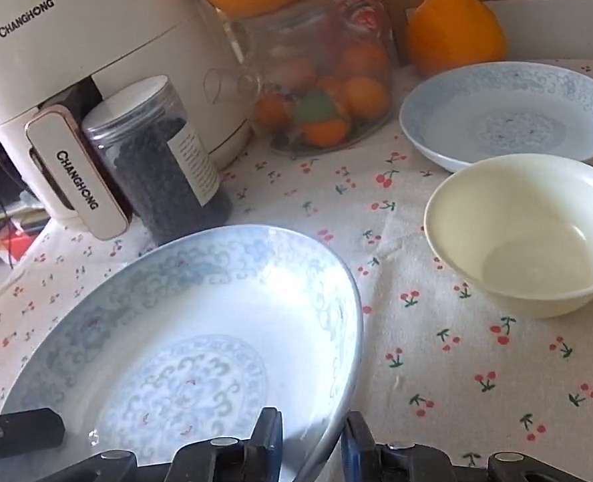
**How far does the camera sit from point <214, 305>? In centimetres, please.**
19.5 centimetres

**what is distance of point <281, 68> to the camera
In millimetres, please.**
381 millimetres

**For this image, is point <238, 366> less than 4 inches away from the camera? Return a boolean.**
false

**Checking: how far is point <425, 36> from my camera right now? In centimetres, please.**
41.0 centimetres

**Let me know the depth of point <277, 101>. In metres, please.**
0.395 metres

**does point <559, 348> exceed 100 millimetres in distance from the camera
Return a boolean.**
true

